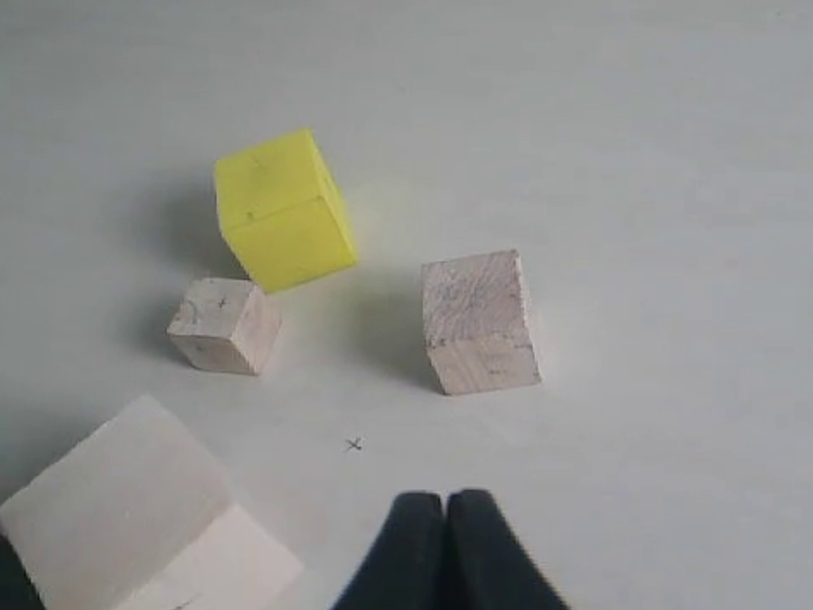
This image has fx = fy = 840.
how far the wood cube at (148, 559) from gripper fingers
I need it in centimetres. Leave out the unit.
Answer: 24.9
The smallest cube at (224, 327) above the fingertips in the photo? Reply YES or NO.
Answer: YES
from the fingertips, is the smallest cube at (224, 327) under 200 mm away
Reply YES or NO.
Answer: NO
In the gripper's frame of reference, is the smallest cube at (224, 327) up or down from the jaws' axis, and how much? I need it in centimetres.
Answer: down: 8.9
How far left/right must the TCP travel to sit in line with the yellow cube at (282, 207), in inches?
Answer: left: 3.1
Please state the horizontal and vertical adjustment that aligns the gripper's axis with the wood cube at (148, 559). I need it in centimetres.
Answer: left: 11.1 / down: 13.1
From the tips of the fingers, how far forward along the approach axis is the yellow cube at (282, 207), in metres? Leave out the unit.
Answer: 0.351
